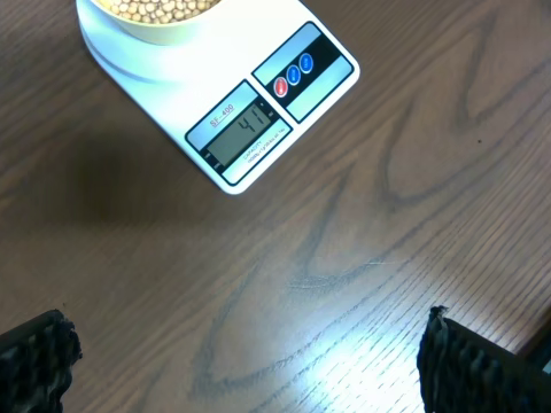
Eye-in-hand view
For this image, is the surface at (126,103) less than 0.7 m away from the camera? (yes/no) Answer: Yes
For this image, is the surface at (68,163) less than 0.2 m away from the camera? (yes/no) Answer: No
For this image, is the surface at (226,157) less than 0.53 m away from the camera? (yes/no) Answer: Yes
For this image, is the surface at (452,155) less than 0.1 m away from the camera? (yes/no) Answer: No
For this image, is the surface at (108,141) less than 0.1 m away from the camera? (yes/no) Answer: No
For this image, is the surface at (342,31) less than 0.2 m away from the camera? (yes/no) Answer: No
